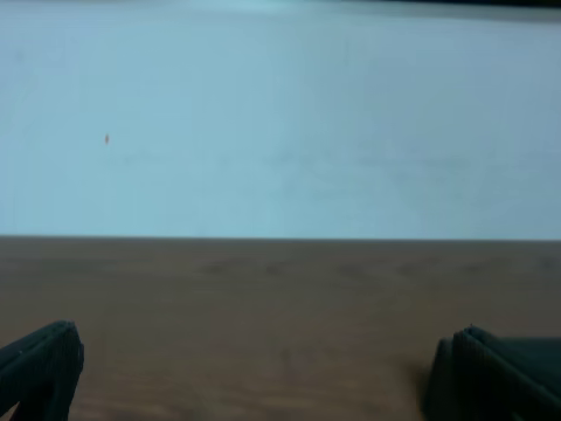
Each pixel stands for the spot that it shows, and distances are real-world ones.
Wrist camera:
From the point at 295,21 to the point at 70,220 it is 47 cm.
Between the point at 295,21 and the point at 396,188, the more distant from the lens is the point at 396,188.
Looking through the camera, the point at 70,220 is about 61 cm away.
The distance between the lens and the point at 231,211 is 62 cm.
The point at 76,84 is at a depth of 54 cm.
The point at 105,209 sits 61 cm from the camera.
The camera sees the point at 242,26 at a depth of 53 cm.
